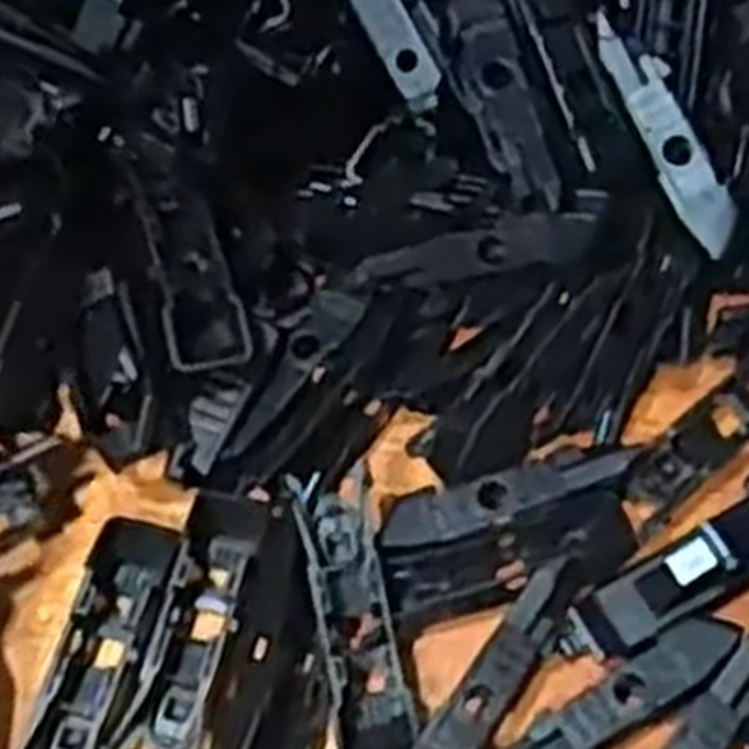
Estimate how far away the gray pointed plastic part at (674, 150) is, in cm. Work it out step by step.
Edges: (602, 8), (727, 252)
Physical size ≈ 6.7 cm
Size in the image = √((727 - 602)² + (252 - 8)²) = 274 px
Focal length ≈ 1440 px
Depth = focal length × physical size / size in the image = 1440 × 6.7 / 274 = 35.2 cm
